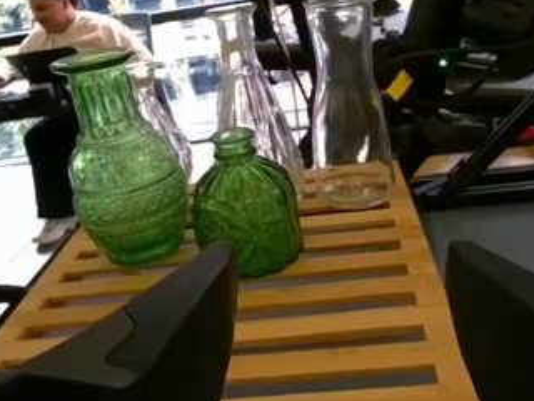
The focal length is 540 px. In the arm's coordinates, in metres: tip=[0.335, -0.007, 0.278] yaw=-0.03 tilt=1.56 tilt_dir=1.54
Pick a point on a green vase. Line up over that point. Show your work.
Green vase: pixel (127, 177)
Where the gripper would land: below the picture
Error right in the picture ≈ -0.115 m
Error up in the picture ≈ 0.207 m
Picture right, in the arm's axes = (cos(yaw), sin(yaw)) = (cos(-0.03), sin(-0.03)) = (1.000, -0.030)
Picture up, in the arm's axes = (-sin(yaw), cos(yaw)) = (0.030, 1.000)
Move = error right * picture right + error up * picture up = -0.115 * (1.000, -0.030) + 0.207 * (0.030, 1.000) = (-0.109, 0.210) m
New position = tip + move = (0.335, -0.007) + (-0.109, 0.210) = (0.226, 0.203) m
Distance to move = sqrt((-0.109)^2 + 0.210^2) = 0.237 m
Lined up to begin with (within 0.02 m)? 0.237 >= 0.02, so no
